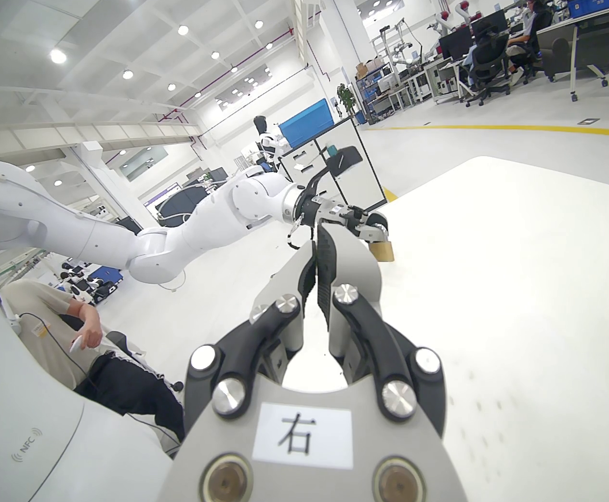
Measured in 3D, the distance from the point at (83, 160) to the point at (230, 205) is five hundred seventy-four centimetres.
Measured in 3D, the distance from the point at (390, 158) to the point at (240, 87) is four hundred sixty-nine centimetres.
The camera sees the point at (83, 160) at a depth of four hundred nine centimetres.
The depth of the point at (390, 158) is three hundred forty-seven centimetres.
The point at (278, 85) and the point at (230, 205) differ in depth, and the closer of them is the point at (230, 205).
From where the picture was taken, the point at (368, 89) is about four hundred ninety-five centimetres away.
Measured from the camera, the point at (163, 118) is five hundred seventy-nine centimetres away.
